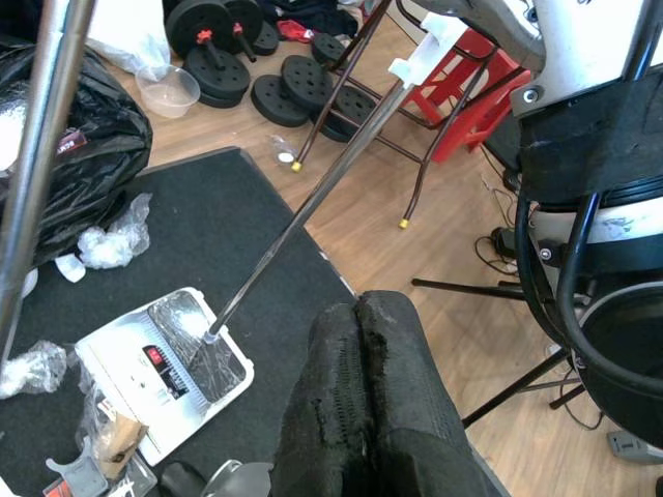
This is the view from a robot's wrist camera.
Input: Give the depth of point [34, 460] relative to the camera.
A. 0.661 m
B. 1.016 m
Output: A. 0.661 m
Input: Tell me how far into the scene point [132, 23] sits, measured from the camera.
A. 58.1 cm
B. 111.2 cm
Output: B. 111.2 cm
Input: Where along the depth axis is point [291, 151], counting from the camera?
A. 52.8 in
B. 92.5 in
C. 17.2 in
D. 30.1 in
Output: A. 52.8 in
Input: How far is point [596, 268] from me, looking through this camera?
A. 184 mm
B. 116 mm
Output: A. 184 mm
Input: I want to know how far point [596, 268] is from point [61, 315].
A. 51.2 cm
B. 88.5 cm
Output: B. 88.5 cm
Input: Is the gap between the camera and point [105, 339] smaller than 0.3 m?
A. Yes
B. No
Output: B. No
